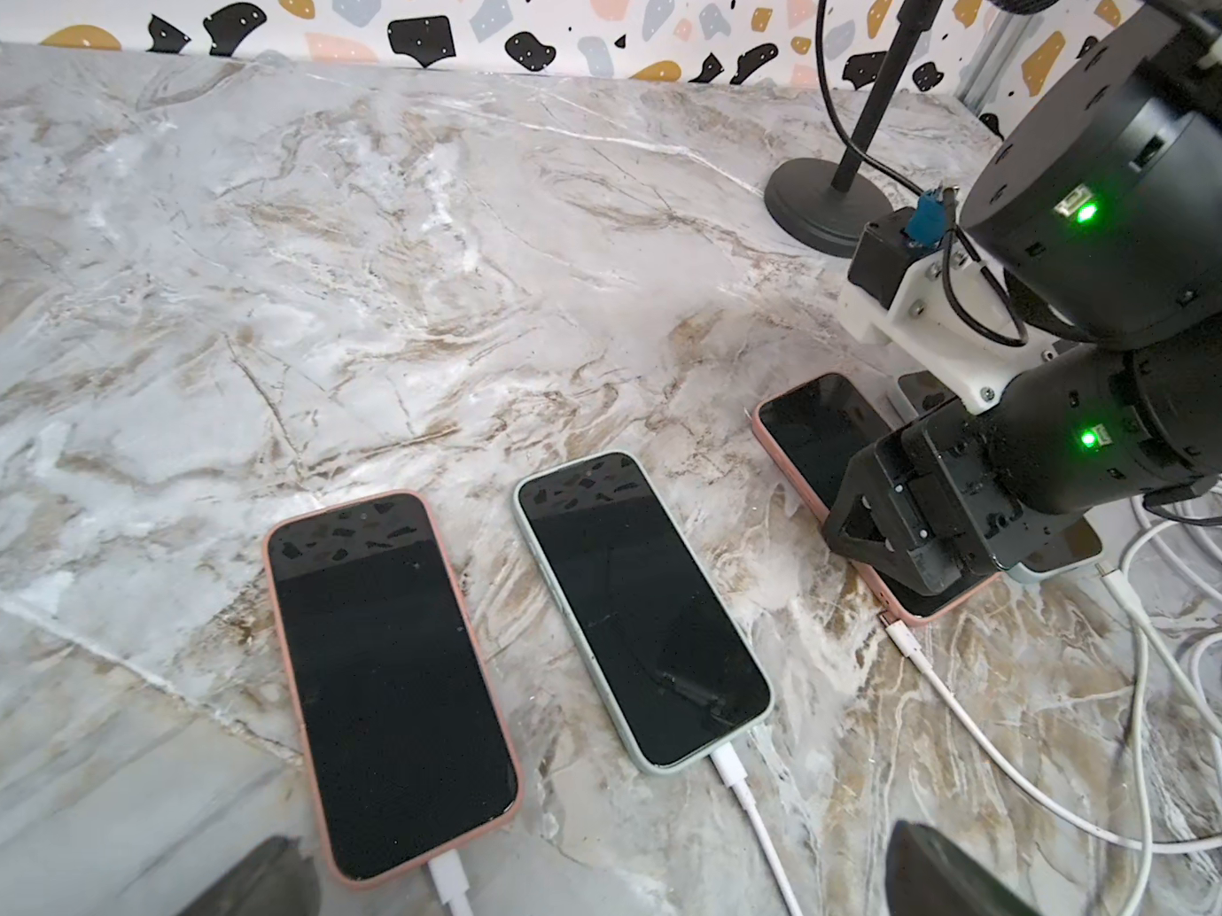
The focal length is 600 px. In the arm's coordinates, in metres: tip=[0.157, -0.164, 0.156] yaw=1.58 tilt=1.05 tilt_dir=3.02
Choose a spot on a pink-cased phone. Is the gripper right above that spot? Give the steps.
Pink-cased phone: at (513, 809)
Going straight down, the gripper lands at: (513, 898)
Error right in the picture ≈ -0.003 m
Error up in the picture ≈ 0.027 m
Picture right, in the arm's axes = (cos(yaw), sin(yaw)) = (cos(1.58), sin(1.58)) = (-0.009, 1.000)
Picture up, in the arm's axes = (-sin(yaw), cos(yaw)) = (-1.000, -0.009)
Move = error right × picture right + error up × picture up = -0.003 × (-0.009, 1.000) + 0.027 × (-1.000, -0.009) = (-0.027, -0.003) m
Goal = tip + move = (0.157, -0.164) + (-0.027, -0.003) = (0.130, -0.167) m
Length of the move = √((-0.027)² + (-0.003)²) = 0.027 m
Lined up (within 0.02 m)? 0.027 ≥ 0.02, so no
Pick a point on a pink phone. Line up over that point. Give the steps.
Pink phone: at (814, 425)
Going straight down, the gripper lands at: (513, 898)
Error right in the picture ≈ 0.160 m
Error up in the picture ≈ 0.226 m
Picture right, in the arm's axes = (cos(yaw), sin(yaw)) = (cos(1.58), sin(1.58)) = (-0.009, 1.000)
Picture up, in the arm's axes = (-sin(yaw), cos(yaw)) = (-1.000, -0.009)
Move = error right × picture right + error up × picture up = 0.160 × (-0.009, 1.000) + 0.226 × (-1.000, -0.009) = (-0.227, 0.158) m
Goal = tip + move = (0.157, -0.164) + (-0.227, 0.158) = (-0.070, -0.006) m
Length of the move = √((-0.227)² + 0.158²) = 0.277 m
Lined up before moving (within 0.02 m)? 0.277 ≥ 0.02, so no
